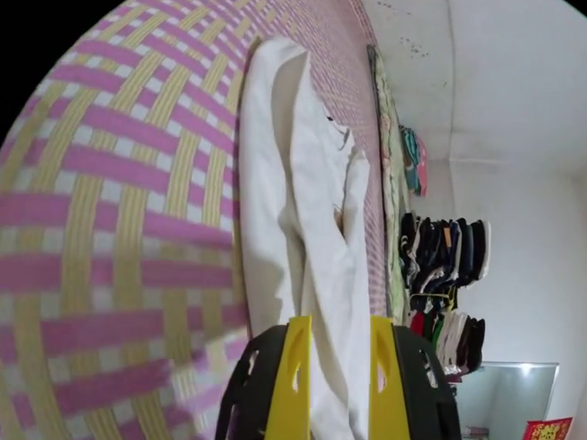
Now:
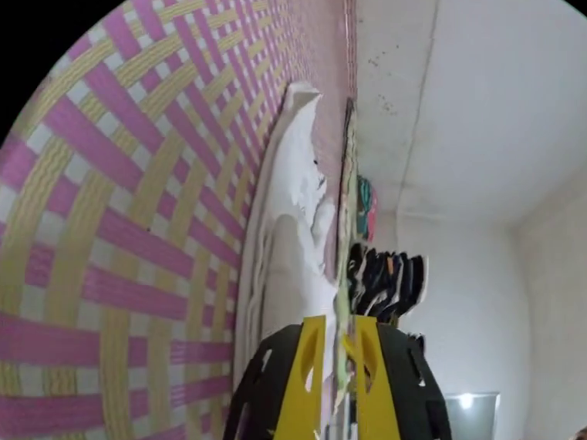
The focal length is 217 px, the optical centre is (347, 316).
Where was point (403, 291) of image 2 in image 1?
[462, 267]
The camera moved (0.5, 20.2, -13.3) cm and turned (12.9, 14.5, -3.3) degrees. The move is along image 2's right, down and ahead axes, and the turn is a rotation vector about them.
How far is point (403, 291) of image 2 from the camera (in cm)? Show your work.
In image 1: (462, 267)
Lens distortion: too large to triangulate
Depth by eye ≈ 155.4 cm
